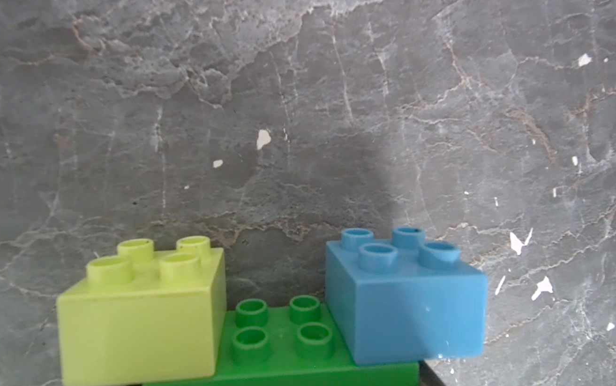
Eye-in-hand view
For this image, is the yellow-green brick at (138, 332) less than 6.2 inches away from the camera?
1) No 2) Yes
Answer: 2
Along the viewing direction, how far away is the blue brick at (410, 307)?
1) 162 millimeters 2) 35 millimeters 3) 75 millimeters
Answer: 3
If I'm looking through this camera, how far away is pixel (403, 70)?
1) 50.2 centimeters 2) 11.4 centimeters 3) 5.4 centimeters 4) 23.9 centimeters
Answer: 2
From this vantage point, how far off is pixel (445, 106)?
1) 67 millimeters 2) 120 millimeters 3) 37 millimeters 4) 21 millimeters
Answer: 2
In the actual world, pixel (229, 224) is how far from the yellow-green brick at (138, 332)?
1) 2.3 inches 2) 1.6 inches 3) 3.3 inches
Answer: 2
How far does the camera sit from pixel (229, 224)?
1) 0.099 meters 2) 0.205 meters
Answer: 1
